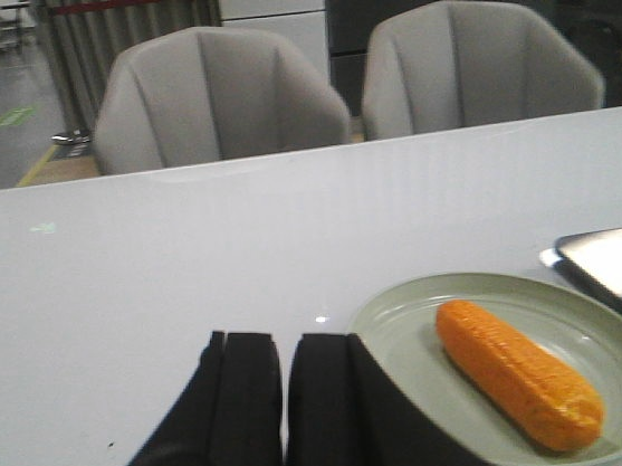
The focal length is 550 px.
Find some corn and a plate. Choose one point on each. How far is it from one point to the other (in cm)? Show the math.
Corn: pixel (533, 386), depth ≈ 30.9 cm
Plate: pixel (577, 329), depth ≈ 39.9 cm
Difference across the image ≈ 7.4 cm
Depth difference = 39.9 − 30.9 = 9.0 cm
Total distance = √(difference across the image² + depth difference²) = √(7.4² + 9.0²) = 11.7 cm
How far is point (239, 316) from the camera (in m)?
0.476
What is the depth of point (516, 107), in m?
1.150
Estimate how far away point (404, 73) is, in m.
1.125
